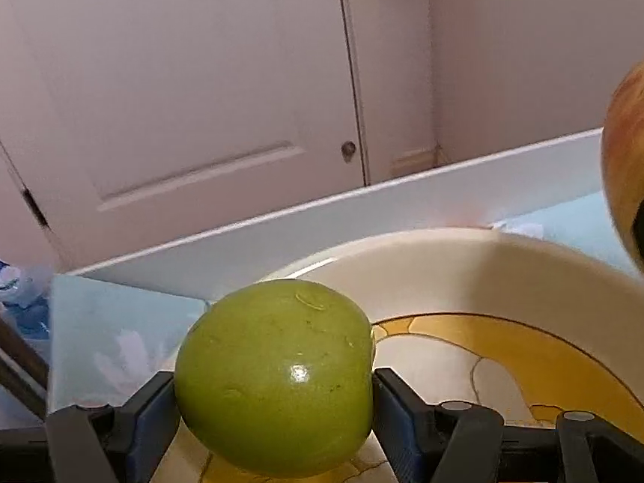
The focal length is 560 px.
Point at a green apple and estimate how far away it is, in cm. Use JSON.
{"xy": [276, 378], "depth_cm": 12.3}
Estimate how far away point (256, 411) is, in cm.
12.3
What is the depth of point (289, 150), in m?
1.252
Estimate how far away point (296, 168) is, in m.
1.293
